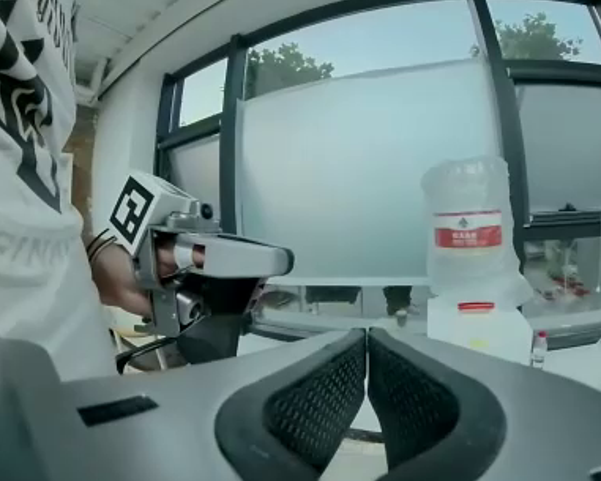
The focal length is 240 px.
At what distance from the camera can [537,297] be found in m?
0.912

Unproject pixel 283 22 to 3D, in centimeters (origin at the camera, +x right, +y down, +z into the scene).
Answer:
(-22.3, -153.7, 134.6)

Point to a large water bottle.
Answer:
(470, 232)

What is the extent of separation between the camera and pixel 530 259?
2.896ft

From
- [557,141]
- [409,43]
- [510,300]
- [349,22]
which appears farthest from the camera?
[349,22]

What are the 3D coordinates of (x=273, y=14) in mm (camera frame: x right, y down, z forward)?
(-295, -1561, 1299)

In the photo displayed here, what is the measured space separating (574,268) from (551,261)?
0.677 feet

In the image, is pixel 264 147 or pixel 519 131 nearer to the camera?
pixel 519 131

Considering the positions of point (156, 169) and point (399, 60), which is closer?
point (399, 60)

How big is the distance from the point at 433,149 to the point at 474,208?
0.680m

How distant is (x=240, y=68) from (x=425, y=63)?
4.339 ft

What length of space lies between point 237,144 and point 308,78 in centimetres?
65.9

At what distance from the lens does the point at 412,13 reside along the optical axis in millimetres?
949

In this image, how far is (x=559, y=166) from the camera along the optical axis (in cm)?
71.8

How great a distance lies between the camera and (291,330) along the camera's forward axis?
1.586 metres

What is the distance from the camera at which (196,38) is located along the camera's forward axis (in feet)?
5.077

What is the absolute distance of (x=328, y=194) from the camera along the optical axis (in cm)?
134.6

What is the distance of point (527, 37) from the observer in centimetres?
66.7
